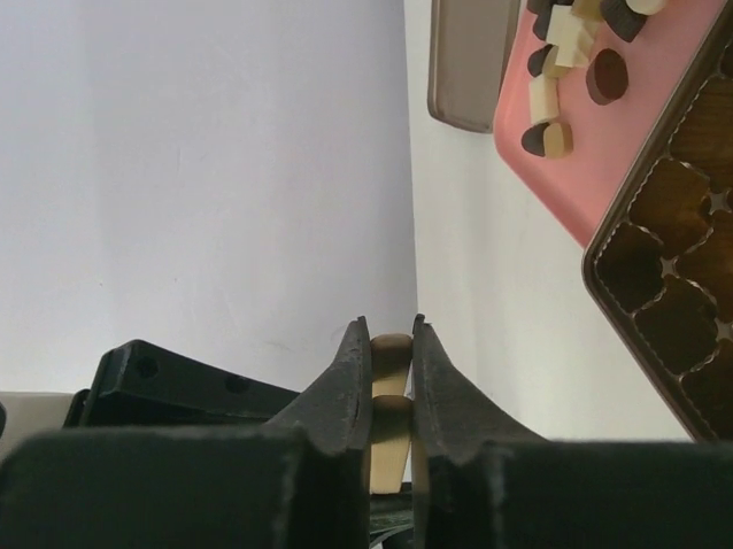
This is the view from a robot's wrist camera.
**Question:** I want to know how far the dark round chocolate at (534, 146) is from the camera. [millimetres] Format: JSON
**Answer:** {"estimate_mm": 419}

**Question:** I want to know how far the pink tray is from the camera. [millimetres] Format: JSON
**Answer:** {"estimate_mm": 394}

**Question:** I want to know how far the dark brown chocolate at (609, 69) is from the camera. [millimetres] Format: JSON
**Answer:** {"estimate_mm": 332}

**Question:** would the dark brown chocolate at (609, 69) be more than 70 mm across
Format: JSON
**Answer:** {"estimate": false}

